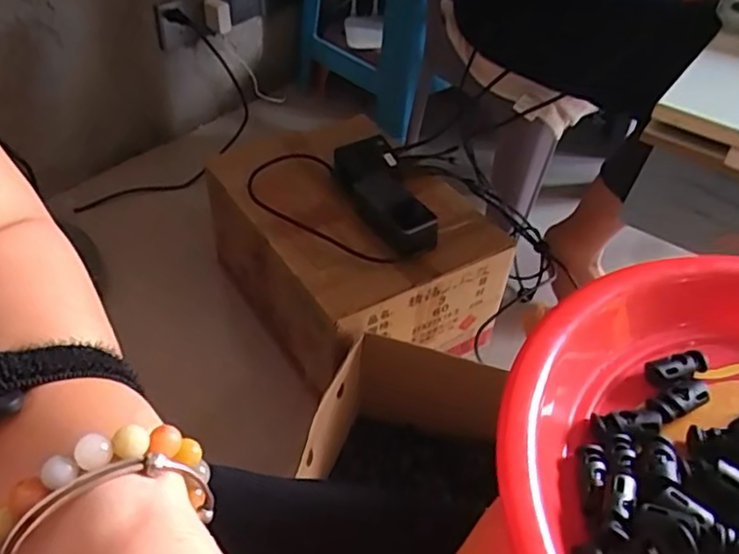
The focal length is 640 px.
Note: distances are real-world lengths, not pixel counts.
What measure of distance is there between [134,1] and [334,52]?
1.372 ft

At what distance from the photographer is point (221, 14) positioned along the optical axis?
118.0 cm

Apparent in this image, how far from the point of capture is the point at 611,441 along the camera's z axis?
0.266 meters

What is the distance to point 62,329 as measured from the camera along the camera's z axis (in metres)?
0.229

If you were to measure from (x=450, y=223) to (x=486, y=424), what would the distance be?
27.3 centimetres

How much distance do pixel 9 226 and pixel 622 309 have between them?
0.281m

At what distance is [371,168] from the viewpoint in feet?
2.908

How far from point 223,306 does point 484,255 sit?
51.2 cm

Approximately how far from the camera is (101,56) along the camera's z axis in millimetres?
1097

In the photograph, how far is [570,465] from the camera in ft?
0.855

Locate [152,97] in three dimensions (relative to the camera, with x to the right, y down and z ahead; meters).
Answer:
(-0.424, -0.352, 1.233)

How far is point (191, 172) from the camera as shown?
3.698ft

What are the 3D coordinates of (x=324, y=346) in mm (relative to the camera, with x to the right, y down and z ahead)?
(-54, 84, 760)

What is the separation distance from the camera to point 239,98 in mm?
1291

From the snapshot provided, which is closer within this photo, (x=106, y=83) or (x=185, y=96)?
(x=106, y=83)

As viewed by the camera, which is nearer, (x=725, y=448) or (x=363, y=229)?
(x=725, y=448)

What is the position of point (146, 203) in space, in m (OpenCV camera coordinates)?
(-0.410, -0.135, 1.158)

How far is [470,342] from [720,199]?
44.4 cm

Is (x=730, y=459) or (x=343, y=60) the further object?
(x=343, y=60)

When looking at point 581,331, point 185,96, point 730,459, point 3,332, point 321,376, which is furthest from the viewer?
point 185,96

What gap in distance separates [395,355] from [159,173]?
64.8cm

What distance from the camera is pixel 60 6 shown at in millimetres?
994

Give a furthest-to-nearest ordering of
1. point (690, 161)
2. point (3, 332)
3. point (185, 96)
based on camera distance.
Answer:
point (185, 96) > point (690, 161) > point (3, 332)
